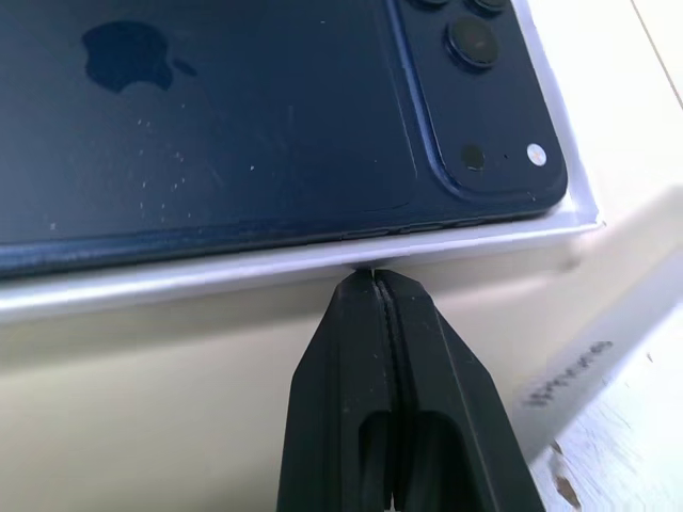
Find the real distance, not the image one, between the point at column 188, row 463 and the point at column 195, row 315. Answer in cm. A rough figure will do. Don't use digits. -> three centimetres
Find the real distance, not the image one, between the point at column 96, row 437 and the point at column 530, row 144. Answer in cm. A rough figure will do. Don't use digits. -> twelve centimetres
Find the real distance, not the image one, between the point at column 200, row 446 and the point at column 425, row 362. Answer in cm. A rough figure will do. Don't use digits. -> five centimetres
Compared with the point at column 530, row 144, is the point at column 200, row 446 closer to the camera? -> yes
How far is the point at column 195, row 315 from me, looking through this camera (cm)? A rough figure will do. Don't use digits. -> nine centimetres
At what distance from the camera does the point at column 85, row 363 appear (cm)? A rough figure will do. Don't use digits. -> eight centimetres
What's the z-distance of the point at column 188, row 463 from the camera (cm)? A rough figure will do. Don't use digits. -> nine centimetres
